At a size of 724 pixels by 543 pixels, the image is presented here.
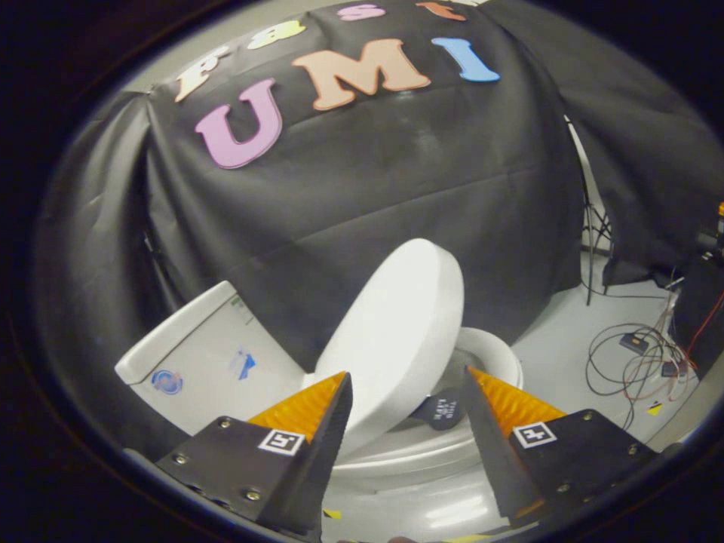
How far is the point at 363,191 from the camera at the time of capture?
0.650 m

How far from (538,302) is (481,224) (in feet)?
1.476

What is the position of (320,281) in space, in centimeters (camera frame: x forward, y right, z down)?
(73.1, -12.4, 3.4)

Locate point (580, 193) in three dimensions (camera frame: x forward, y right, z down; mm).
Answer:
(640, 830, -376)

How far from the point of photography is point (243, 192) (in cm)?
67.3

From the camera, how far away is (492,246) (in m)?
0.670

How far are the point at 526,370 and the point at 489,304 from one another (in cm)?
31.9

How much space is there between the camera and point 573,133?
587 mm

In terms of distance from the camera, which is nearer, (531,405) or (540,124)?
(531,405)

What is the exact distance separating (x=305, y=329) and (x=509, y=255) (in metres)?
0.719

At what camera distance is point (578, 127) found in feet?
1.713

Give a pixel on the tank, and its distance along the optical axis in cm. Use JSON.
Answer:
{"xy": [203, 354], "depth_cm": 31.7}

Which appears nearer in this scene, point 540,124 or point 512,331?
point 540,124

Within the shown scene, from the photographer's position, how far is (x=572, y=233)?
2.335ft

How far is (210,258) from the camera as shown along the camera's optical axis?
2.318ft

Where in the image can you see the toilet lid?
(399,331)

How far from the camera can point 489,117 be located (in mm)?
547

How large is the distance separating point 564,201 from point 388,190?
2.129 feet

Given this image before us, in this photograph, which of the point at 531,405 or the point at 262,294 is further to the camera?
the point at 262,294
